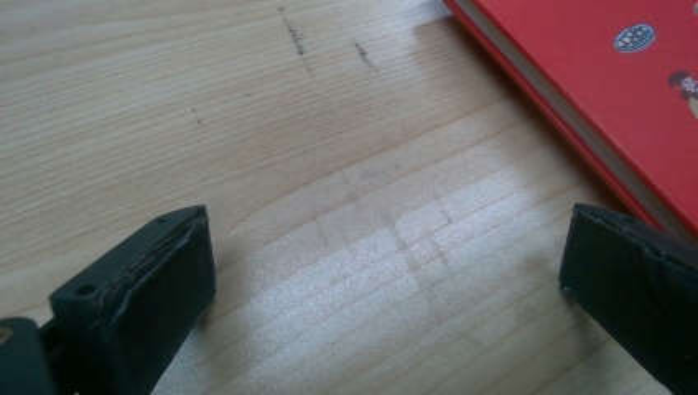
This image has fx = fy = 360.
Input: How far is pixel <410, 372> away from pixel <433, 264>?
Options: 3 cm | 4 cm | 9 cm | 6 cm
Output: 3 cm
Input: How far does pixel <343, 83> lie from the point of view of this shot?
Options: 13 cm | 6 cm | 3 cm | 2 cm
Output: 13 cm
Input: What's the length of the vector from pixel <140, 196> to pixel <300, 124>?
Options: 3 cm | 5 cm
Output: 5 cm
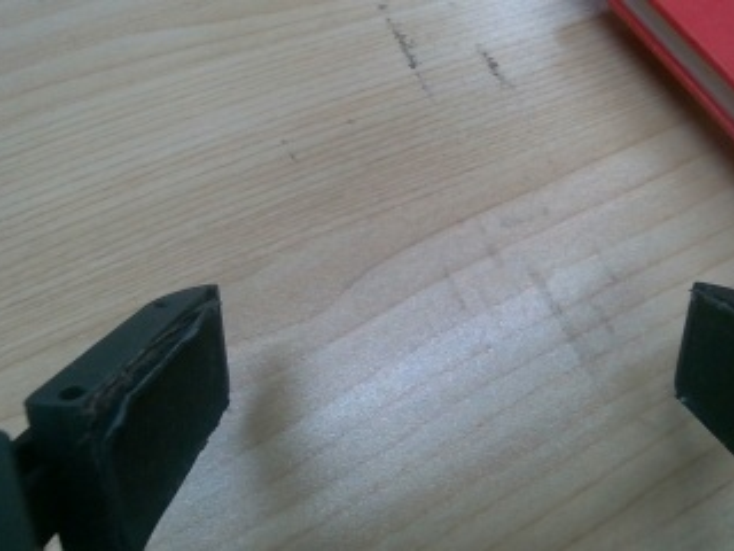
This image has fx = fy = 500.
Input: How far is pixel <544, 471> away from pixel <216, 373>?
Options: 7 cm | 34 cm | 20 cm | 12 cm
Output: 7 cm
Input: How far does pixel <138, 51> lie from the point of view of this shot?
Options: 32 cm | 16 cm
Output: 16 cm
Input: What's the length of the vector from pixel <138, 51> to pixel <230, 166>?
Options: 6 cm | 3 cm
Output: 6 cm
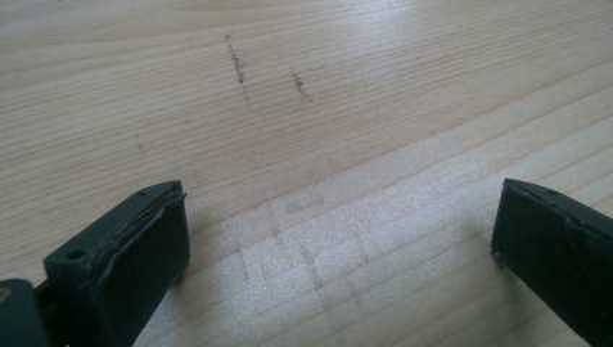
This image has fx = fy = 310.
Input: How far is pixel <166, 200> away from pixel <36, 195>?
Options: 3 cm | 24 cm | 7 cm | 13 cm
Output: 7 cm
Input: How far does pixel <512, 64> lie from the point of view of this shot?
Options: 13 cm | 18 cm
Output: 13 cm
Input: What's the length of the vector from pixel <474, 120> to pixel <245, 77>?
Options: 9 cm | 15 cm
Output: 9 cm
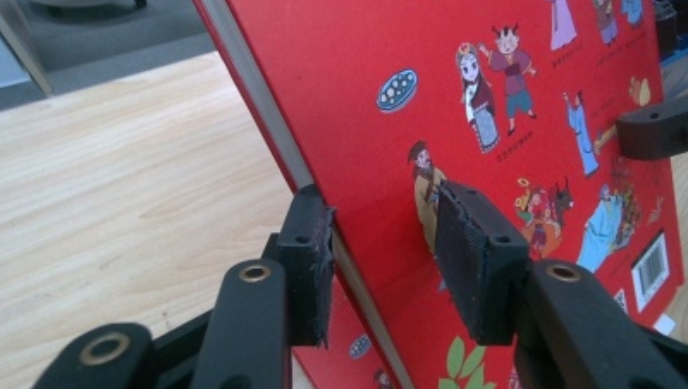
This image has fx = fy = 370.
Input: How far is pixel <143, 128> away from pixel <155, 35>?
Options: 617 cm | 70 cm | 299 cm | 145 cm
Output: 145 cm
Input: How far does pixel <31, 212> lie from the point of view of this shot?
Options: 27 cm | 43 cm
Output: 27 cm
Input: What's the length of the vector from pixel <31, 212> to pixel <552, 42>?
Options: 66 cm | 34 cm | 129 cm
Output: 34 cm
